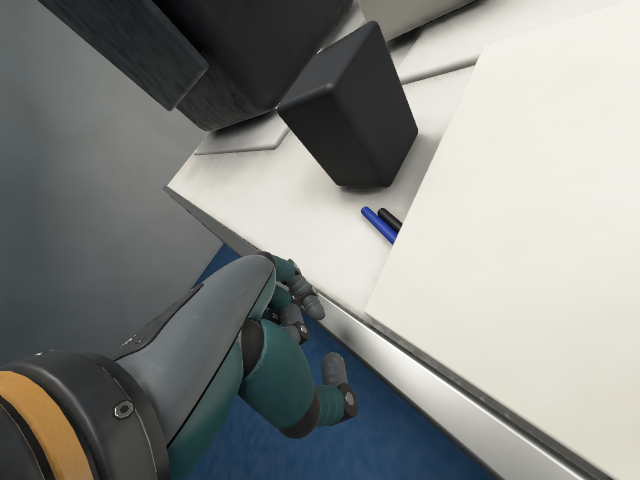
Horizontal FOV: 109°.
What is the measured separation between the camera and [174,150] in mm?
2047

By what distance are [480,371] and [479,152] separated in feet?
0.500

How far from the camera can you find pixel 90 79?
1640 millimetres

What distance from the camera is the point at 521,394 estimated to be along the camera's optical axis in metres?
0.121

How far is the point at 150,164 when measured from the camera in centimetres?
196.9

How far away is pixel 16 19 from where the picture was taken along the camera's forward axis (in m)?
1.398

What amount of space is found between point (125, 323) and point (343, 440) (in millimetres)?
2286

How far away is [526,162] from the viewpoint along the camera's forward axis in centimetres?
15.3

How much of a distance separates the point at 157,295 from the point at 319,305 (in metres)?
2.673

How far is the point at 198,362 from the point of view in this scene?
6.9 centimetres

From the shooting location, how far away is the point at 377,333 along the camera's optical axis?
0.186 meters

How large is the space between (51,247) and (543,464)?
2.687 metres

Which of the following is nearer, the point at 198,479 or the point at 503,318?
the point at 503,318

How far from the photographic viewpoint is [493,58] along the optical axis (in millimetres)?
193

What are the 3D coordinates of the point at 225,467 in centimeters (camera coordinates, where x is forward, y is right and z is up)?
(117.1, -48.3, -116.2)

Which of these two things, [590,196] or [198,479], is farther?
[198,479]

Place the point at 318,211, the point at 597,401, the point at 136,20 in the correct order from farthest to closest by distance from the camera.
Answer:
the point at 136,20 → the point at 318,211 → the point at 597,401

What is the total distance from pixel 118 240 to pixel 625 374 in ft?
8.659

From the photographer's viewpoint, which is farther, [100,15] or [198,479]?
[198,479]

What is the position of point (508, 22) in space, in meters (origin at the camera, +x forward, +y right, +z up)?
(0.271, 0.223, 0.257)

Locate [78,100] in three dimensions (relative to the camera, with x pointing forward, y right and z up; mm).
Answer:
(1631, -1718, 992)

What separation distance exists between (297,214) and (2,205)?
242.5cm

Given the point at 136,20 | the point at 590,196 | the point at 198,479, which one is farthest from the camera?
the point at 198,479
